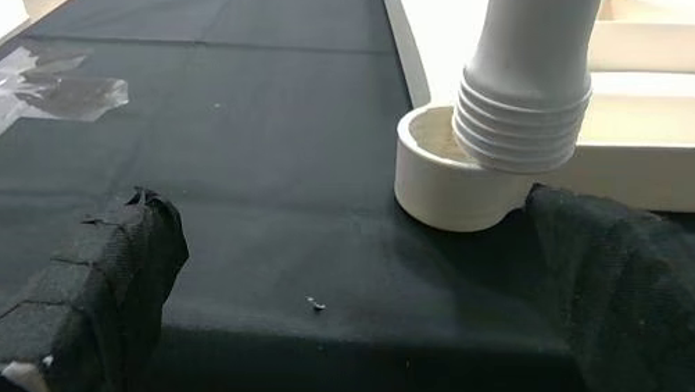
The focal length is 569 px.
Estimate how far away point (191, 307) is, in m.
0.204
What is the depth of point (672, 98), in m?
0.269
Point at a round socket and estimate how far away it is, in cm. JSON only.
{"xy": [455, 187], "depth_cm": 22.4}
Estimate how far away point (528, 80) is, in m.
0.196
